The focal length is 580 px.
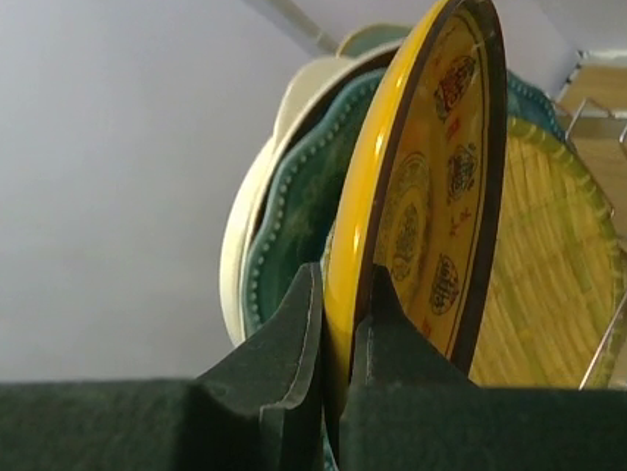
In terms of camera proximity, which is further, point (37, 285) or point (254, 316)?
point (37, 285)

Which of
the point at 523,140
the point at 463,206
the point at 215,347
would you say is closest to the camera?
the point at 463,206

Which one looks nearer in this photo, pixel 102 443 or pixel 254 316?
pixel 102 443

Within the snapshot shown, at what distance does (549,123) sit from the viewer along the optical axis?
279 millimetres

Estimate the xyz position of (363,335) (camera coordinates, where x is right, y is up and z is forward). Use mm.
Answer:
(9, -17, 98)

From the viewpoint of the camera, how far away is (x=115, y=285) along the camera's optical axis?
0.74 m

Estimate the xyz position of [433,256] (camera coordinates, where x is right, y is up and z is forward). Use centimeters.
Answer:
(4.2, -0.7, 19.8)

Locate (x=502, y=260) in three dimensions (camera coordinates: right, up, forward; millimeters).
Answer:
(93, -12, 277)

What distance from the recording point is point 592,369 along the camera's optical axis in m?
0.26

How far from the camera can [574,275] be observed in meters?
0.29

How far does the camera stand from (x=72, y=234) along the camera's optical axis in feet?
2.33

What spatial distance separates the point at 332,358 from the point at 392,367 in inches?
0.63

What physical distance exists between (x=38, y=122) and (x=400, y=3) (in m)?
0.48

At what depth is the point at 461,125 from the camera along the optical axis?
191 millimetres

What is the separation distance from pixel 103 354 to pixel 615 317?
2.133ft

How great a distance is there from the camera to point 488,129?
0.20 metres

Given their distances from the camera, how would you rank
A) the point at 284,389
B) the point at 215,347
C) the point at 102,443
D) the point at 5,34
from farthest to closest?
the point at 215,347, the point at 5,34, the point at 284,389, the point at 102,443

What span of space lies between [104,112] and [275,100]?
0.20 m

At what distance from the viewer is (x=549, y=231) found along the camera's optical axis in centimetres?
28.4

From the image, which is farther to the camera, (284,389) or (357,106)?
(357,106)

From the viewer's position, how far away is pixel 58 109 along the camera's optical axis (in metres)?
0.66

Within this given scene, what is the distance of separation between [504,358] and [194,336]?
1.938 ft

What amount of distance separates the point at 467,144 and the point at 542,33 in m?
0.80
